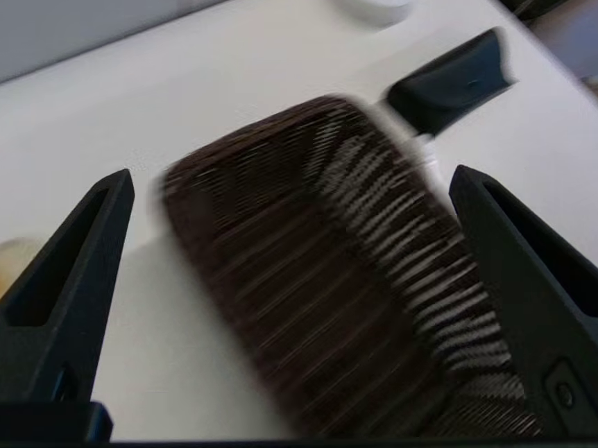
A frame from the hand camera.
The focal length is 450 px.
[request] Give me the width of the black pouch, please. Give it in centimetres. Round it. Just the number.
[reply] 7
[request] Depth reading at the basket in centimetres? Round it. Just the number.
[reply] 42
